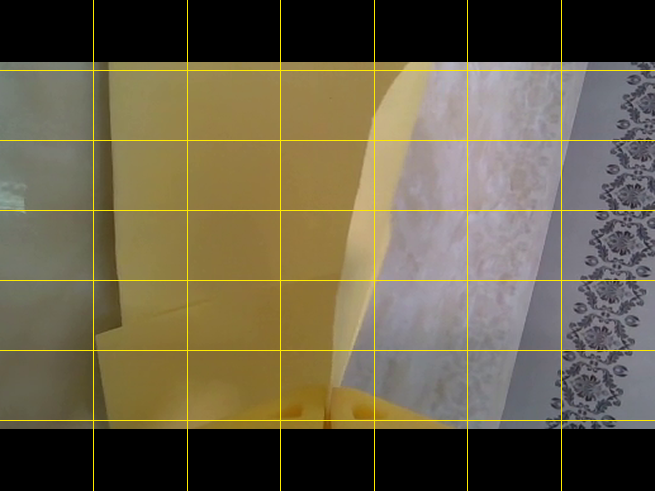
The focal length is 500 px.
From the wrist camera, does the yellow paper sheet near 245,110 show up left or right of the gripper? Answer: left
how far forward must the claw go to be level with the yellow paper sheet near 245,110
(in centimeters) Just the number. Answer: 4.0
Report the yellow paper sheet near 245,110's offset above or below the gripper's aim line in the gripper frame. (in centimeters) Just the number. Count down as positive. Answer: -4.7
